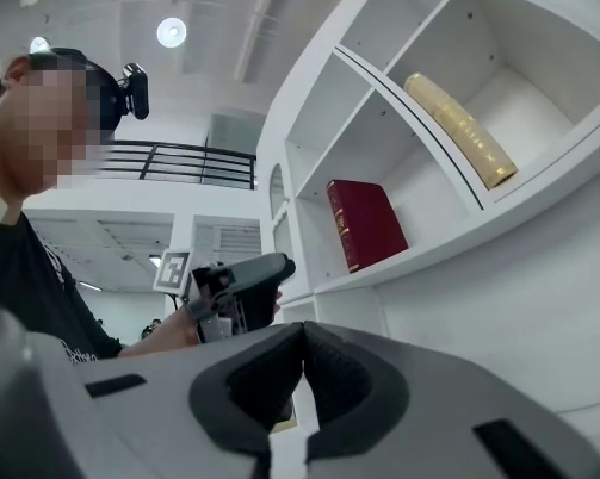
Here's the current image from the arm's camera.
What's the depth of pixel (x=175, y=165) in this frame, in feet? 7.2 feet
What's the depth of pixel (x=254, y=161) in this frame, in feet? 9.1 feet
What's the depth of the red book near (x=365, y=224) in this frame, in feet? 1.2 feet
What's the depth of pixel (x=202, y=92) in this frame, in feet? 8.4 feet
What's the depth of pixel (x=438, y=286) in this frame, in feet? 1.2 feet
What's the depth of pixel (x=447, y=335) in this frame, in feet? 1.1 feet
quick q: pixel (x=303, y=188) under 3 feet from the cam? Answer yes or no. Yes
